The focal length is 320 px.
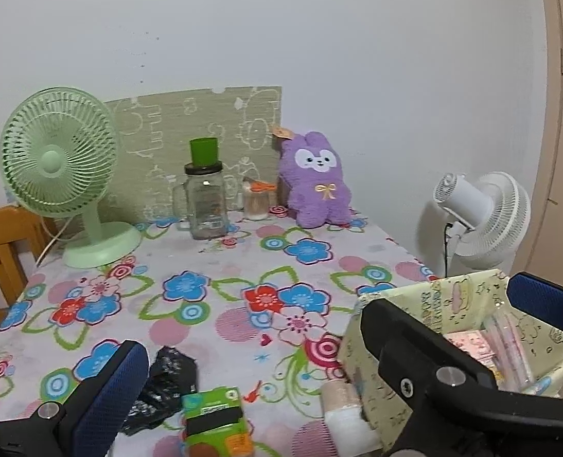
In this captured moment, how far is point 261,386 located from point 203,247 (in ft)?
1.068

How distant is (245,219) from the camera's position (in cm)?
68.6

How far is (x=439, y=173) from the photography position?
866 mm

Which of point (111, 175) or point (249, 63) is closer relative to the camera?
point (111, 175)

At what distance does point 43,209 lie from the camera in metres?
0.414

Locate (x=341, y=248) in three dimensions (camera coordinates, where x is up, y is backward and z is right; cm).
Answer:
(-3.4, -56.1, 10.7)

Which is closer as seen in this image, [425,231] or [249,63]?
[249,63]

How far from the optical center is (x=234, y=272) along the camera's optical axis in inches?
19.12

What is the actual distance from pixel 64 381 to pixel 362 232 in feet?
1.862

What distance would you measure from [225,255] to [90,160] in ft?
0.904

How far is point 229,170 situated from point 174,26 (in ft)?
1.158

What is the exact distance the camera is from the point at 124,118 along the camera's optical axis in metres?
0.588

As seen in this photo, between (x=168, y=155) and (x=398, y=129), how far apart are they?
22.81 inches

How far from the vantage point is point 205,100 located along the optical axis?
626 mm

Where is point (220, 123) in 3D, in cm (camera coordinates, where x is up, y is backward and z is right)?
(23.1, -65.5, -13.2)

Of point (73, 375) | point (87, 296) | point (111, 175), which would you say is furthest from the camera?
point (111, 175)

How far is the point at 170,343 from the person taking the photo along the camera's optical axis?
0.341 m

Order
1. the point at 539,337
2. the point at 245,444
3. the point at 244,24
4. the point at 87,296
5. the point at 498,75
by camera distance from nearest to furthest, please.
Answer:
the point at 245,444 → the point at 539,337 → the point at 87,296 → the point at 244,24 → the point at 498,75

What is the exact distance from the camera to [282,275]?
482mm

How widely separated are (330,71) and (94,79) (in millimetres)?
523

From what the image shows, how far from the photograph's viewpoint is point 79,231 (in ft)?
2.094

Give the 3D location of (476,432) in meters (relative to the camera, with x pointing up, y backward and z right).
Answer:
(-0.038, -0.043, 0.038)

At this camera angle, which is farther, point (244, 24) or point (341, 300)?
point (244, 24)
